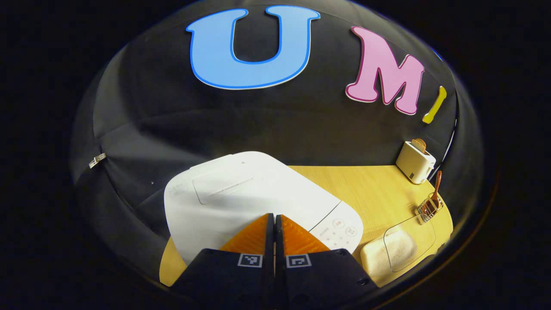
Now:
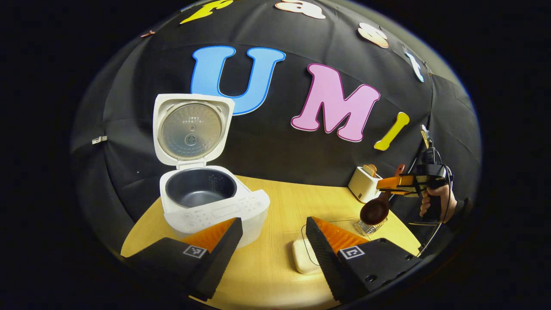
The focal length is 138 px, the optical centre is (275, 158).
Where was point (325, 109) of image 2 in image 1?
[382, 76]
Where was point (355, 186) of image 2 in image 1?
[405, 164]
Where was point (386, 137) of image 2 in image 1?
[432, 110]
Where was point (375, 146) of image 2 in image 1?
[423, 119]
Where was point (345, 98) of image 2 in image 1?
[398, 65]
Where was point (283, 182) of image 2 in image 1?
[332, 167]
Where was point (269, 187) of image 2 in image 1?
[316, 174]
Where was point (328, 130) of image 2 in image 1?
[386, 101]
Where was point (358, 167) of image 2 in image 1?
[406, 142]
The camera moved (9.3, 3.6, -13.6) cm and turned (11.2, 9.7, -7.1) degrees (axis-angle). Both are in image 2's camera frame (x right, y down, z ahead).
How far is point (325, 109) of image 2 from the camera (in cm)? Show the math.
Match in image 1: (382, 76)
Lens distortion: too large to triangulate
Depth ~ 46.6 cm
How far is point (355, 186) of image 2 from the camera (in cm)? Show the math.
Match in image 1: (405, 164)
Lens distortion: too large to triangulate
Depth ~ 69.0 cm
